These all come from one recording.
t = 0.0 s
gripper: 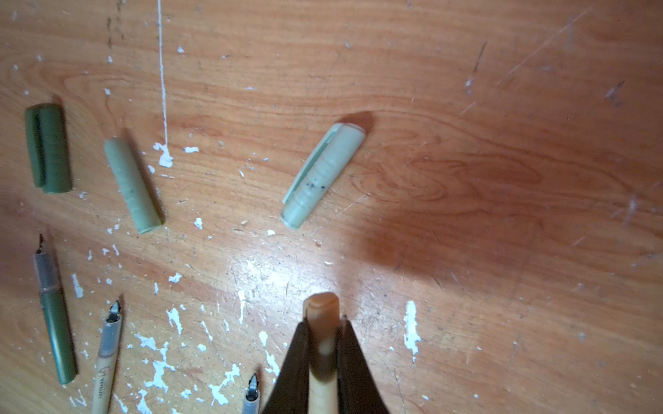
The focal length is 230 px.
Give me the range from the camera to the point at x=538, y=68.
9.5 cm.
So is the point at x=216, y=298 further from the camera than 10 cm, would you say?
Yes.
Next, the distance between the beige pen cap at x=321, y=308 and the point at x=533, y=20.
It comes to 13.7 cm.
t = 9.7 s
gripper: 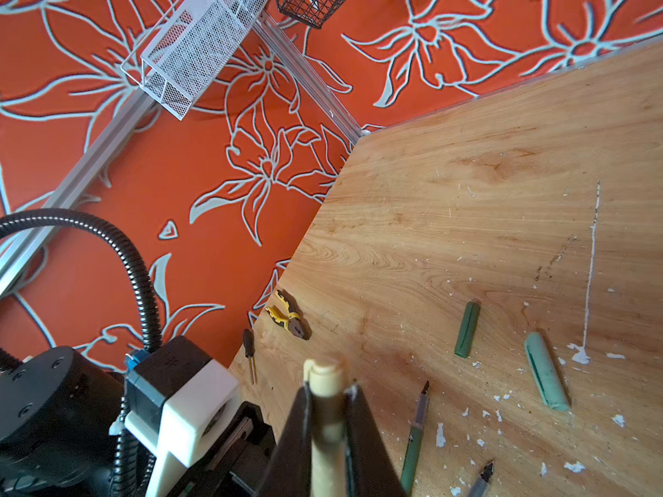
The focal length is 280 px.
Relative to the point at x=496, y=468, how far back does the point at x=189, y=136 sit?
Depth difference is 35.9 cm.
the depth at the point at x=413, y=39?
50.4 cm.
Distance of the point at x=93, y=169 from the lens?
Depth: 49.7 cm.
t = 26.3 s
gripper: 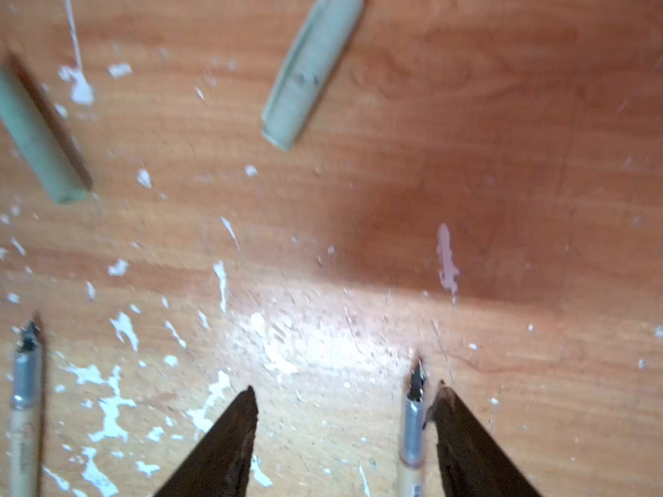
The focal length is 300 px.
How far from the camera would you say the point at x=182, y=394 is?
Close to 16.6 cm.
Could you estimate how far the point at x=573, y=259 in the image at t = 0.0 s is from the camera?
Looks like 10.2 cm.
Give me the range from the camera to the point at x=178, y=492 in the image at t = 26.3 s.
Roughly 6.3 cm.
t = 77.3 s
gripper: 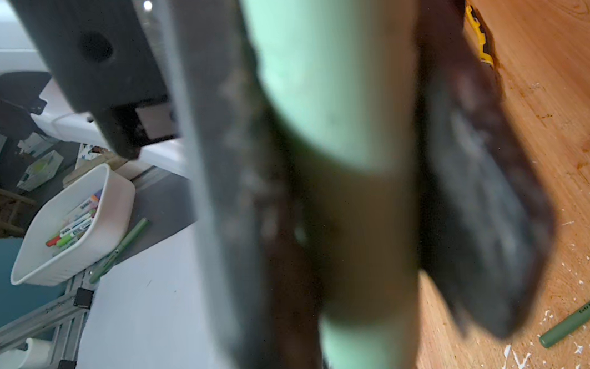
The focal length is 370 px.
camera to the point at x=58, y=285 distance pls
About 84.8 cm from the camera.
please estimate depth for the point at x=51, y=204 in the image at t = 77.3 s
Its depth is about 87.7 cm.
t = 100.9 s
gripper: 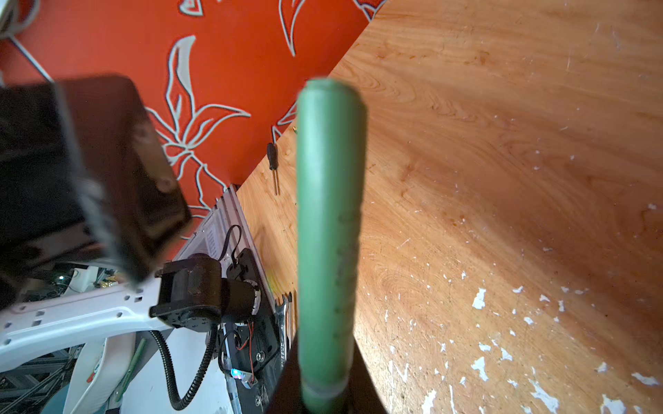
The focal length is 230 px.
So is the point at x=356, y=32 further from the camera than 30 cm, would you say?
Yes.
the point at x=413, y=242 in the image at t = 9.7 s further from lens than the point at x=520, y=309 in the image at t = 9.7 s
Yes.
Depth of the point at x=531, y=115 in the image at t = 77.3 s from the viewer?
Its depth is about 40.1 cm.
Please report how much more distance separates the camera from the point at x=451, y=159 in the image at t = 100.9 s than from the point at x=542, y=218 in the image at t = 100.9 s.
Close to 7.5 cm.
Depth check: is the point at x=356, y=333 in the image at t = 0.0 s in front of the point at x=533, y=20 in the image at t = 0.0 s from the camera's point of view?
No.
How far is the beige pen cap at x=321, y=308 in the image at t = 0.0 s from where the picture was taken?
It's 8.8 cm away.
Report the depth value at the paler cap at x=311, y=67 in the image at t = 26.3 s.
Its depth is about 10.8 cm.
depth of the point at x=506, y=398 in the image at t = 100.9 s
I'd estimate 19.8 cm.
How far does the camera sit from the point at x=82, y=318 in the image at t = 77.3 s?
I'd say 73.2 cm.
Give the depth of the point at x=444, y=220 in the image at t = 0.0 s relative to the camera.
The depth is 11.3 cm.
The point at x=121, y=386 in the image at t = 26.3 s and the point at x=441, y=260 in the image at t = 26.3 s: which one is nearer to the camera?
The point at x=441, y=260 in the image at t = 26.3 s is in front.
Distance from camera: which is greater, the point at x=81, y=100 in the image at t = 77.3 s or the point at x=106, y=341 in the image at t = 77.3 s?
The point at x=106, y=341 in the image at t = 77.3 s is the farther one.
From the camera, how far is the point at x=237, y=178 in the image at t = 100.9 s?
It's 62.7 cm away.
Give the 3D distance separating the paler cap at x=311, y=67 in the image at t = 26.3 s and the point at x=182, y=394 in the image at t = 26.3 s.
It comes to 16.0 cm.
